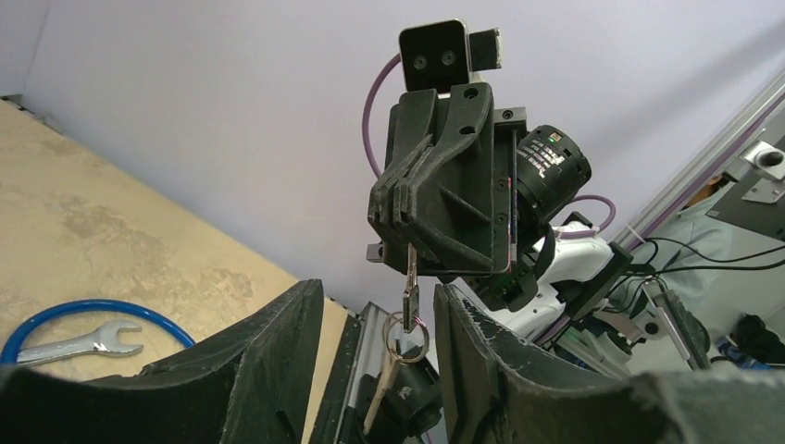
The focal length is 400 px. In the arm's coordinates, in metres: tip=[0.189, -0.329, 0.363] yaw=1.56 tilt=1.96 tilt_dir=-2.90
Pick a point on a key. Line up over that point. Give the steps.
Key: at (385, 383)
Going straight down, the gripper lands at: (377, 290)
Gap right in the image ~ 0.143 m
Gap up in the image ~ 0.243 m, after correcting for the viewing angle (in raw pixels, the point is below the landing spot)
Image right, in the arm's axes = (cos(yaw), sin(yaw)) = (cos(1.56), sin(1.56)) = (0.011, 1.000)
Image up, in the arm's axes = (-sin(yaw), cos(yaw)) = (-1.000, 0.011)
Move = gap right * image right + gap up * image up = 0.143 * (0.011, 1.000) + 0.243 * (-1.000, 0.011) = (-0.241, 0.146) m
New position = tip + move = (0.189, -0.329) + (-0.241, 0.146) = (-0.052, -0.183) m
Distance to move = sqrt((-0.241)**2 + 0.146**2) = 0.282 m
Already lined up (within 0.02 m)? 0.282 >= 0.02, so no
